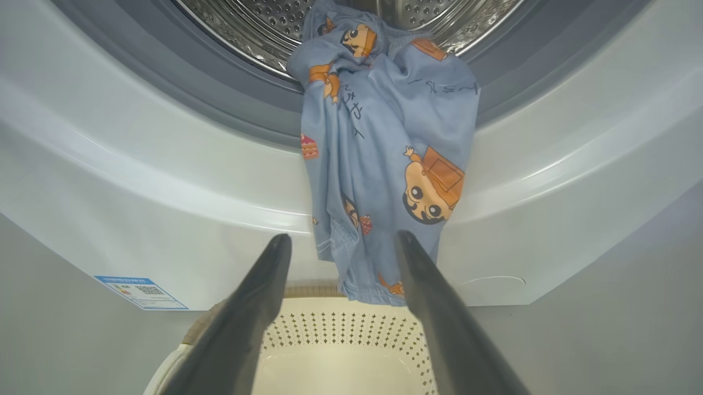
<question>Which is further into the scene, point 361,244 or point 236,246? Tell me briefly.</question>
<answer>Point 236,246 sits farther back.</answer>
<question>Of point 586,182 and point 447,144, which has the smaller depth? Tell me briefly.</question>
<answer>That's point 447,144.</answer>
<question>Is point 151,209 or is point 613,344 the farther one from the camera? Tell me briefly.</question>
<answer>That's point 613,344.</answer>
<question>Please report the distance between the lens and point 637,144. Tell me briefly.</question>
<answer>Roughly 180 mm from the viewpoint.</answer>
